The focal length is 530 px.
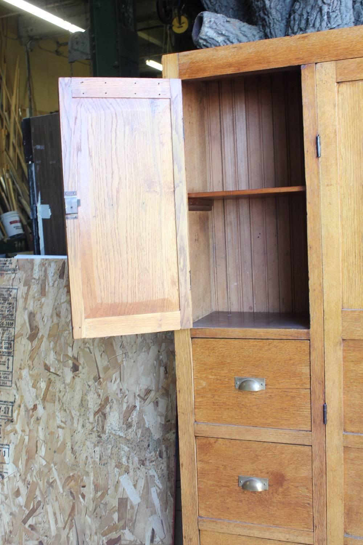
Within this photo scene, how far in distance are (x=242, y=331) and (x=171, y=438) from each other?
0.80m

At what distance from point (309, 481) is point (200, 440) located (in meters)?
0.37

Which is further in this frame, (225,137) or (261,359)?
(225,137)

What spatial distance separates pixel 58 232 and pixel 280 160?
1254 millimetres

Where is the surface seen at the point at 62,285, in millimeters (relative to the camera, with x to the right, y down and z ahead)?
(-528, 57, 2326)

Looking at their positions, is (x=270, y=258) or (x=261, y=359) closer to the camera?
(x=261, y=359)

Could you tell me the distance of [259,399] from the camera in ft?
5.62

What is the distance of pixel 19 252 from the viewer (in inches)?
181

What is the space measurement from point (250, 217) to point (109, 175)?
724mm

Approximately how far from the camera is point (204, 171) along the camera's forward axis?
6.72 feet

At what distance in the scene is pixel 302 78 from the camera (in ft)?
5.16

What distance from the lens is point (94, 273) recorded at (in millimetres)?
1574

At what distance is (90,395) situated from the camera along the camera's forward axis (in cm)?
231

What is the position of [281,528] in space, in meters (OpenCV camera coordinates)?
(0.33, 0.84, 1.72)

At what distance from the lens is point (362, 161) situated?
1.57m

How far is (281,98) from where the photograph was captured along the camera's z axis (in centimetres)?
200

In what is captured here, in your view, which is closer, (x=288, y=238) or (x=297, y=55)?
(x=297, y=55)

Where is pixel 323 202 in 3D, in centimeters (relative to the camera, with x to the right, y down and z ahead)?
(43, -21, 159)

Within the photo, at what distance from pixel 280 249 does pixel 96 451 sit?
3.86 feet

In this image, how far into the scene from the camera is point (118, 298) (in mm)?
1592

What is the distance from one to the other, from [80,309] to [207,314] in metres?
0.62
